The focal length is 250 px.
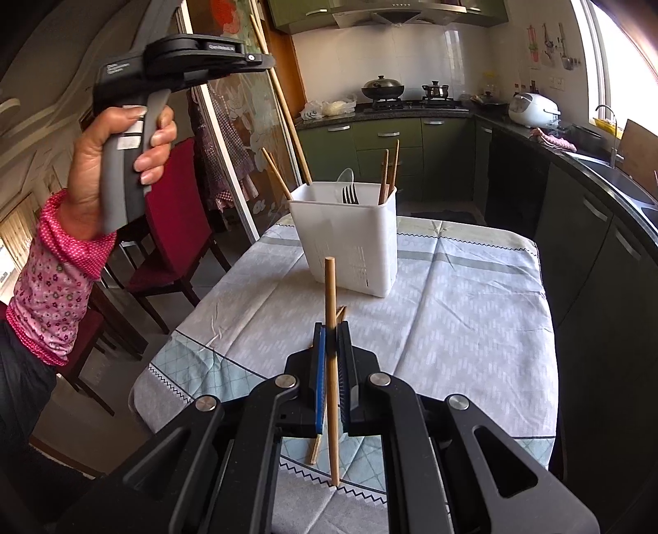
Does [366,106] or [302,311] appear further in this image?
[366,106]

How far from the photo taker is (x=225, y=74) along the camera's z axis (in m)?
0.191

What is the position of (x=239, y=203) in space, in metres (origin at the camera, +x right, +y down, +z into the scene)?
(-0.370, -0.290, 1.006)

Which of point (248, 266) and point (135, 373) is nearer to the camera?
point (248, 266)

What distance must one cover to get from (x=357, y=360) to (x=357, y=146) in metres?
1.777

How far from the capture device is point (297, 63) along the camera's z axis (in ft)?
5.352

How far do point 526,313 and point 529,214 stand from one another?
0.946 metres

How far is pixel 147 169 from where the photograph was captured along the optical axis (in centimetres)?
14.8

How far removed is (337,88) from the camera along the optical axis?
5.751 ft

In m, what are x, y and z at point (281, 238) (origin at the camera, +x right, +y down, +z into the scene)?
(-0.104, -0.077, 0.574)

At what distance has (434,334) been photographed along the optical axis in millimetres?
310

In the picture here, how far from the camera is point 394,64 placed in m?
1.520

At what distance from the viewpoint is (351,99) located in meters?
1.662

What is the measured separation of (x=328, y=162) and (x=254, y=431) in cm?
187.2

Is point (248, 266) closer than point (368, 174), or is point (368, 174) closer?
point (248, 266)

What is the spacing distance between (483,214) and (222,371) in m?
1.852

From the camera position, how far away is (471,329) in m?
0.301

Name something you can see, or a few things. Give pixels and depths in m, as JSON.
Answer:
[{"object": "white slotted plastic utensil caddy", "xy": [350, 242], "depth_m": 0.330}, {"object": "dark metal fork", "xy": [350, 194], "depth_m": 0.339}, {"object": "grey-and-pale-blue patterned tablecloth", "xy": [473, 308], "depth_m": 0.324}]
